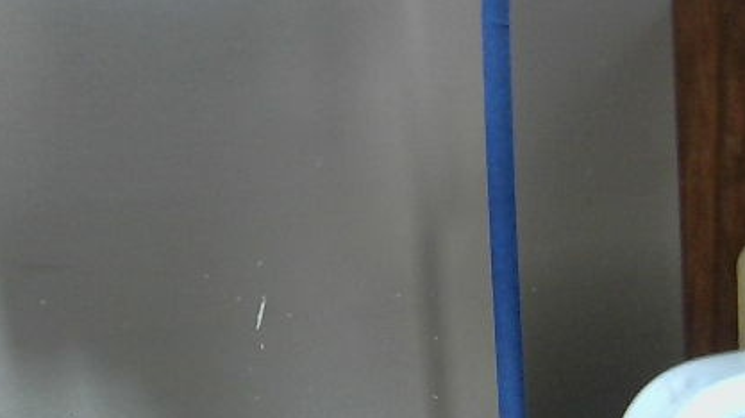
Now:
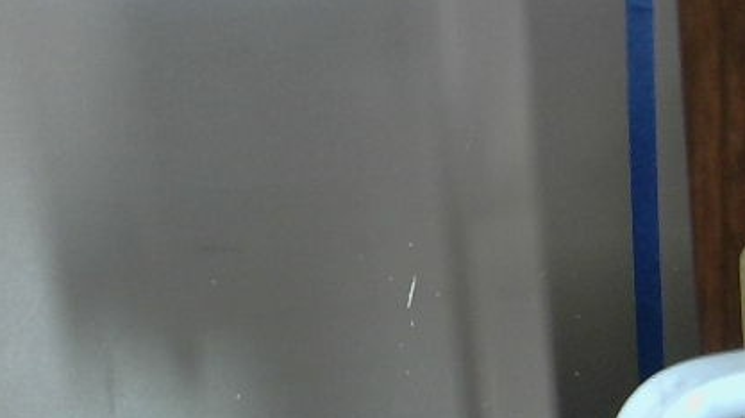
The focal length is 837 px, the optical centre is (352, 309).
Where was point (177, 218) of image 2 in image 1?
[1, 234]
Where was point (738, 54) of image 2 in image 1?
moved
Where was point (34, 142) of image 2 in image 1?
out of view
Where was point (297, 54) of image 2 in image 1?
[134, 61]
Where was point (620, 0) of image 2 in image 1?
[475, 18]
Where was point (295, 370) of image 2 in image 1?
[135, 396]
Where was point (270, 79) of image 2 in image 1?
[104, 87]
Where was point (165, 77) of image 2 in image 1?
out of view
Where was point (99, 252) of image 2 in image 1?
out of view
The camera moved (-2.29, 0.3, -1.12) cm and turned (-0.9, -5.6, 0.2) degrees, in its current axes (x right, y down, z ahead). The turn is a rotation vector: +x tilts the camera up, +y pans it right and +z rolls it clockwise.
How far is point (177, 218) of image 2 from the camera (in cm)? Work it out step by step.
Match in image 1: (1, 234)
Lens distortion: small
With the camera's turn undone = (1, 234) rotated by (0.9, 5.6, -0.2) degrees = (93, 225)
Parallax in x = 93 - 177 = -84 px
Pixels from centre = 93 - 352 = -259 px
Depth = (focal length * move right - pixels from centre * move ahead) / parallax = (837 * (-2.29) - (-259) * (-1.12)) / (-84) = (-1916.73 - 290.08) / (-84) = -2206.81 / (-84) = 26.3 cm
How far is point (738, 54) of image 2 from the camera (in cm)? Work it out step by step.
Match in image 1: it moved, so can't triangulate
Estimated depth ~ 19.4 cm
